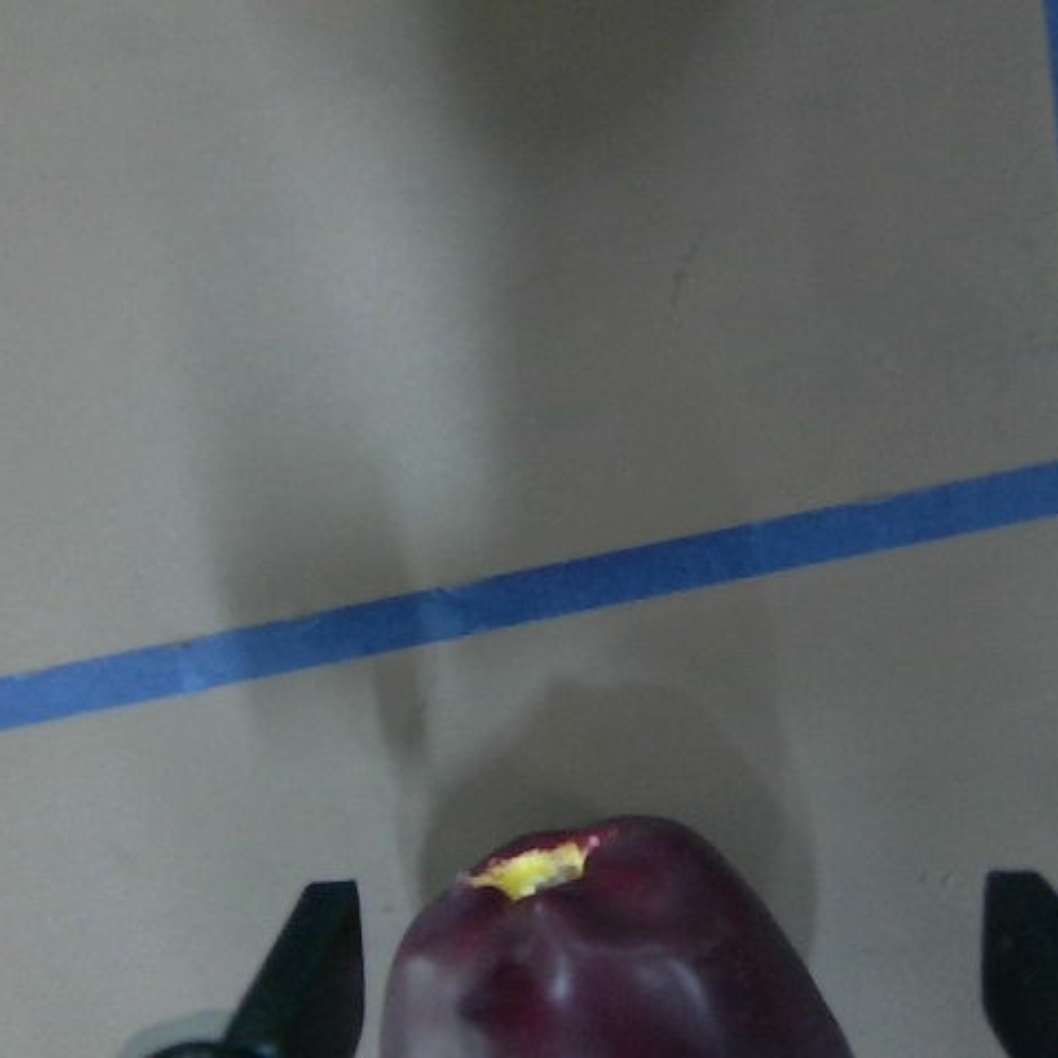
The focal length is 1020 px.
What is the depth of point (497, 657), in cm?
18.5
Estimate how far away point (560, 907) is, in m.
0.166
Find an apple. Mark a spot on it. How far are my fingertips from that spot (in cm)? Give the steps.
Where the fingertips would meet: at (664, 899), depth ~ 16.0 cm
Apple: at (611, 937), depth ~ 16.1 cm
Forward = object depth - fingertip depth = 16.1 - 16.0 = 0.1 cm
Right of the fingertips ~ -0.8 cm
Down from the fingertips ~ 0.6 cm
Straight-line distance = sqrt(forward**2 + right**2 + down**2) = sqrt(0.1**2 + (-0.8)**2 + 0.6**2) = 1.0 cm
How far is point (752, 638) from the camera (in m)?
0.186
